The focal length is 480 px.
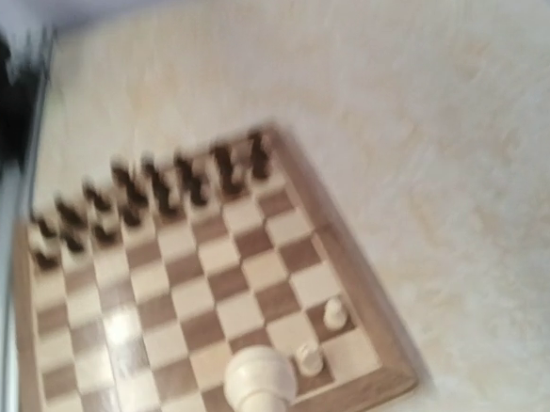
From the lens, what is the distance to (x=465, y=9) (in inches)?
23.07

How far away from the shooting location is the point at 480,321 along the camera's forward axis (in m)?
0.352

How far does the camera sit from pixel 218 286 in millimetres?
376

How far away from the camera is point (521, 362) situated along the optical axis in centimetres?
32.8

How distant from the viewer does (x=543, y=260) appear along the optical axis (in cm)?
37.1

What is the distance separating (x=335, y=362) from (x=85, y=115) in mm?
437

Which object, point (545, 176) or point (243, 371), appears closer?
point (243, 371)

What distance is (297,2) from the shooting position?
0.652 meters

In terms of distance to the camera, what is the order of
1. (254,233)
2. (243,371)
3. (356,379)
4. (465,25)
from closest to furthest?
(243,371), (356,379), (254,233), (465,25)

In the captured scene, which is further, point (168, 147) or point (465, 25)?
point (465, 25)

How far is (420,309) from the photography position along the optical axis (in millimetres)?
366

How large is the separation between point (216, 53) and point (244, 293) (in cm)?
36.0

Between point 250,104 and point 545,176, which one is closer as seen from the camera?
point 545,176

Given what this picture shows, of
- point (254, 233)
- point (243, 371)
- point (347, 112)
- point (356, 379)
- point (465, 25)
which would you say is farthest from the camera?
point (465, 25)

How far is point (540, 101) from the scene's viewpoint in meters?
0.474

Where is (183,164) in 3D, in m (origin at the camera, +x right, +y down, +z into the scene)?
(-0.081, -0.037, 0.420)

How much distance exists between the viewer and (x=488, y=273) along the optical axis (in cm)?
37.4

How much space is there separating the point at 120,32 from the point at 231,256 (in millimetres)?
465

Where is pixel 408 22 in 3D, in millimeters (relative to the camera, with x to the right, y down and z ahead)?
(172, -237, 586)

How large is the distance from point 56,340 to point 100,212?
0.129 m

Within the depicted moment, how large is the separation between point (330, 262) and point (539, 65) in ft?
1.187

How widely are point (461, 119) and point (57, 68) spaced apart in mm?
555

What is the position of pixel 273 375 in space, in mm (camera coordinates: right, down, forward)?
(0, 43, 117)
